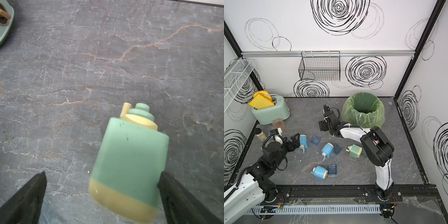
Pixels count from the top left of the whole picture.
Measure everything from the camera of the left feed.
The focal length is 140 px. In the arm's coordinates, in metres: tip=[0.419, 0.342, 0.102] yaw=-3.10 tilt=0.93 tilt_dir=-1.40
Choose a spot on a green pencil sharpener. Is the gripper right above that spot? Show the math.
Green pencil sharpener: at (129, 162)
Spot straight below the gripper: (105, 179)
Offset right in the picture ≈ 0.018 m
Offset up in the picture ≈ 0.011 m
Picture right, in the arm's axes = (cos(yaw), sin(yaw)) = (cos(-3.10), sin(-3.10)) = (-0.999, -0.042)
Picture up, in the arm's axes = (-sin(yaw), cos(yaw)) = (0.042, -0.999)
Move = offset right × picture right + offset up × picture up = 0.018 × (-0.999, -0.042) + 0.011 × (0.042, -0.999) = (-0.018, -0.012) m
Target = tip + move = (0.419, 0.342) + (-0.018, -0.012) = (0.401, 0.330) m
Distance to move = √((-0.018)² + (-0.012)²) = 0.022 m
Lined up (within 0.02 m)? 0.022 ≥ 0.02, so no
